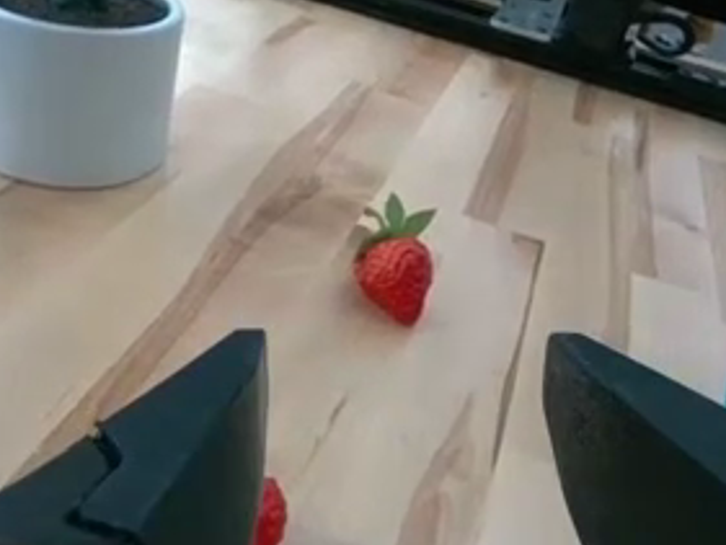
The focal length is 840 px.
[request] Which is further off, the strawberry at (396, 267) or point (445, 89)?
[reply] Point (445, 89).
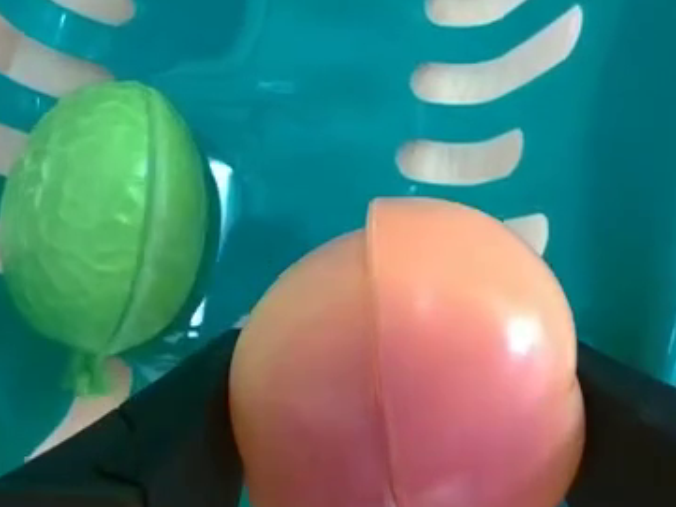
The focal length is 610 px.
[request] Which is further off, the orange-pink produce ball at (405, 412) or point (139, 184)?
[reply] Point (139, 184).
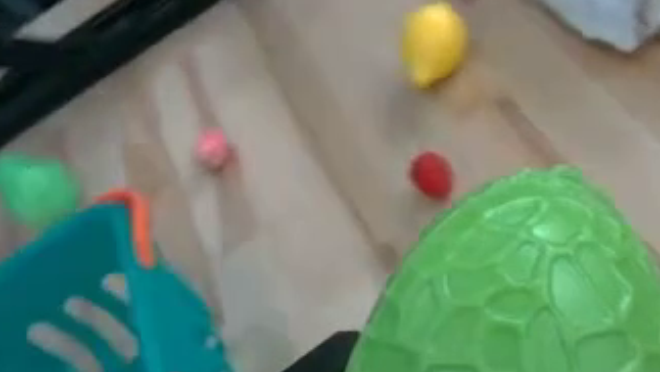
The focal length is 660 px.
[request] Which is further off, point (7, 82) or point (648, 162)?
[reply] Point (7, 82).
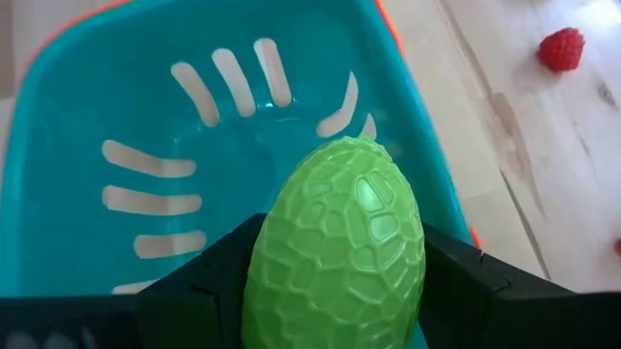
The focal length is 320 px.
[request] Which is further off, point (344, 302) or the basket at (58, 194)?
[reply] The basket at (58, 194).
